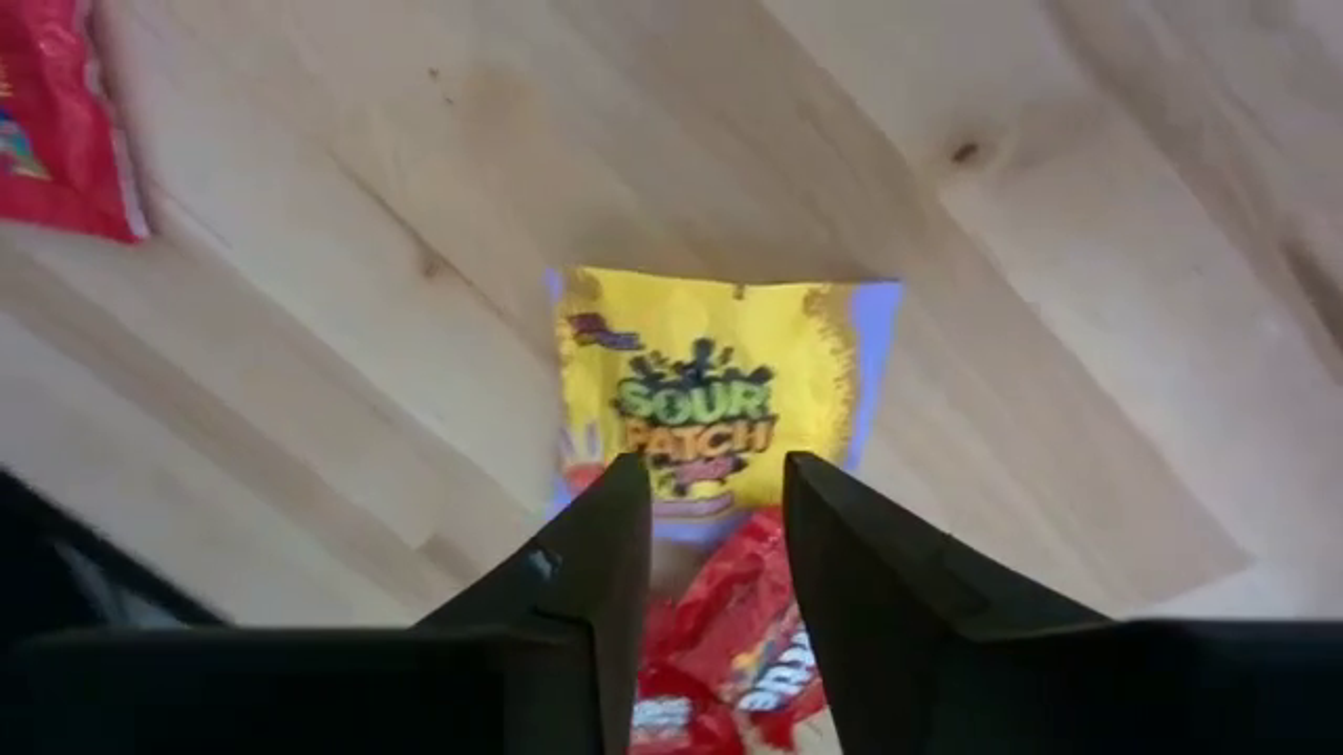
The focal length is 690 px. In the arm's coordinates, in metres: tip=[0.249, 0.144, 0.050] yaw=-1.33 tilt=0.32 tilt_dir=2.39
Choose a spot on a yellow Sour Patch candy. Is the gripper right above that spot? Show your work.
Yellow Sour Patch candy: at (720, 374)
Going straight down, the gripper lands at: (774, 362)
Gap right in the image ≈ -0.011 m
Gap up in the image ≈ -0.004 m
Image right, in the arm's axes = (cos(yaw), sin(yaw)) = (cos(-1.33), sin(-1.33)) = (0.238, -0.971)
Image up, in the arm's axes = (-sin(yaw), cos(yaw)) = (0.971, 0.238)
Move = gap right · image right + gap up · image up = -0.011 · (0.238, -0.971) + (-0.004) · (0.971, 0.238) = (-0.007, 0.010) m
Target = tip + move = (0.249, 0.144) + (-0.007, 0.010) = (0.242, 0.154) m
Length of the move = √((-0.007)² + 0.010²) = 0.012 m
Lined up (within 0.02 m)? 0.012 < 0.02, so yes
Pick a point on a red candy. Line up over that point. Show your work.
Red candy: at (68, 187)
Going straight down, the gripper lands at: (774, 362)
Gap right in the image ≈ -0.175 m
Gap up in the image ≈ 0.025 m
Image right, in the arm's axes = (cos(yaw), sin(yaw)) = (cos(-1.33), sin(-1.33)) = (0.238, -0.971)
Image up, in the arm's axes = (-sin(yaw), cos(yaw)) = (0.971, 0.238)
Move = gap right · image right + gap up · image up = -0.175 · (0.238, -0.971) + 0.025 · (0.971, 0.238) = (-0.017, 0.176) m
Target = tip + move = (0.249, 0.144) + (-0.017, 0.176) = (0.232, 0.320) m
Length of the move = √((-0.017)² + 0.176²) = 0.177 m
Lined up already (within 0.02 m)? 0.177 ≥ 0.02, so no
